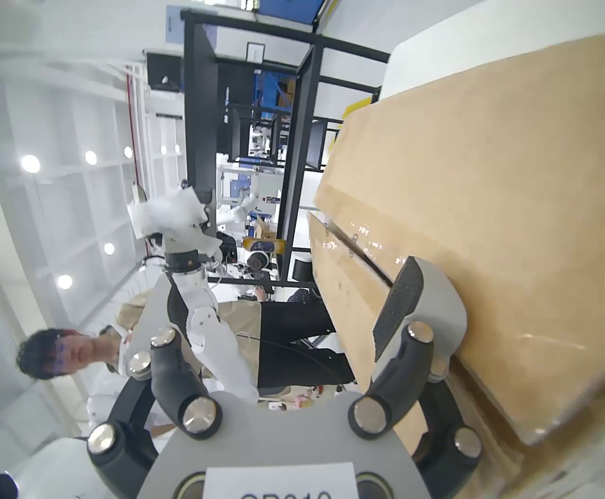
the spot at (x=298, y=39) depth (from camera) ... 57.9 cm
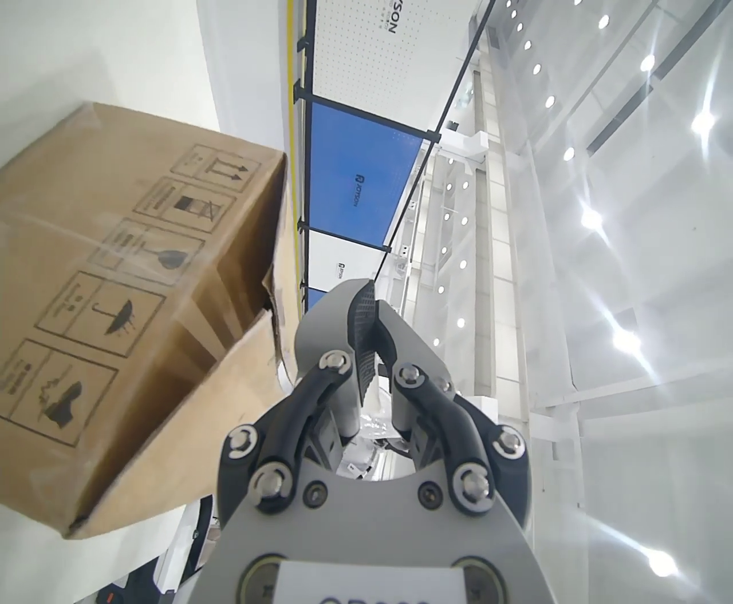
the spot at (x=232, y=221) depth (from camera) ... 16.1 cm
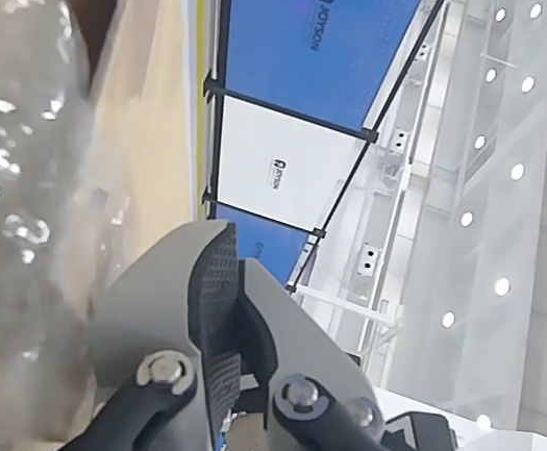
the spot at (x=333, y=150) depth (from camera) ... 333.7 cm
